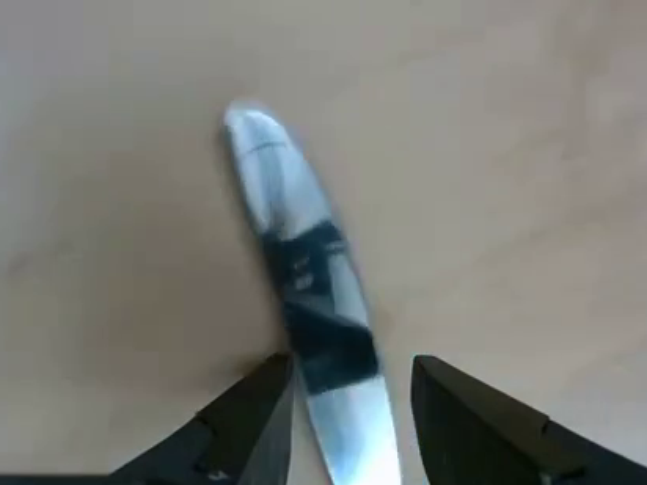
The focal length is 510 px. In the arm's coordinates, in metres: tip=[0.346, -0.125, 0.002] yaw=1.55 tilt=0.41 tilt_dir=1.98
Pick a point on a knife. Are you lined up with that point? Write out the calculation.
Knife: pixel (330, 339)
Spot straight below the gripper: (328, 370)
Gap right in the picture ≈ 0.001 m
Gap up in the picture ≈ 0.007 m
Picture right, in the arm's axes = (cos(yaw), sin(yaw)) = (cos(1.55), sin(1.55)) = (0.021, 1.000)
Picture up, in the arm's axes = (-sin(yaw), cos(yaw)) = (-1.000, 0.021)
Move = gap right × picture right + gap up × picture up = 0.001 × (0.021, 1.000) + 0.007 × (-1.000, 0.021) = (-0.007, 0.001) m
Target = tip + move = (0.346, -0.125) + (-0.007, 0.001) = (0.339, -0.124) m
Length of the move = √((-0.007)² + 0.001²) = 0.007 m
Lined up (within 0.02 m)? 0.007 < 0.02, so yes
